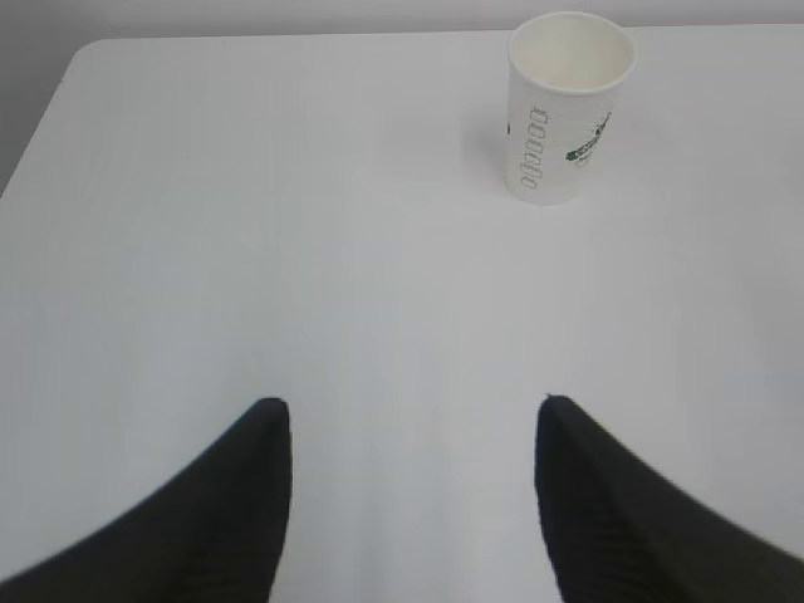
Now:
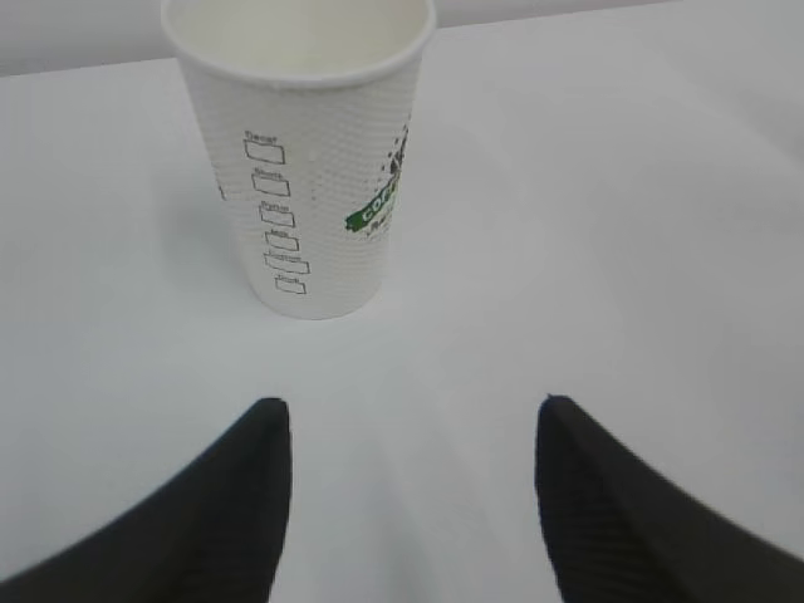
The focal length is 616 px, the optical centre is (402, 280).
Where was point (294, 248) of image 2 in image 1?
[537, 163]
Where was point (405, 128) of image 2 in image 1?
[609, 113]
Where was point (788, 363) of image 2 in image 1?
out of view
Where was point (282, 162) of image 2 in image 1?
[545, 122]
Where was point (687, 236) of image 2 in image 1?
[785, 207]
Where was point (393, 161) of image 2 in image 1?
[598, 128]
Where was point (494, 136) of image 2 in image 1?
[680, 117]
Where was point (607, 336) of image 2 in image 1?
[700, 249]
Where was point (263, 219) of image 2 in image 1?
[526, 146]
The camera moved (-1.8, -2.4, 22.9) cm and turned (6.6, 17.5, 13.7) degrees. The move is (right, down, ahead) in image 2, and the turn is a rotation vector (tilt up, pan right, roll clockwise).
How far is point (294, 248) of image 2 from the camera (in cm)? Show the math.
Match in image 1: (537, 163)
Lens distortion: small
Without the rotation = (537, 163) rotated by (-6.6, -17.5, -13.7) degrees = (325, 231)
Shift in x = 325 - 294 = 31 px
Pixels from centre = 325 - 402 = -77 px
Depth = (focal length · move right - pixels from centre · move ahead) / shift = (616 · (-1.8) - (-77) · 22.9) / 31 = (-1108.8 - (-1763.3)) / 31 = 654.5 / 31 = 21.1 cm
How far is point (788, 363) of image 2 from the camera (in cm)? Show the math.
Match in image 1: out of view, so can't triangulate
Depth by eye ≈ 24.4 cm
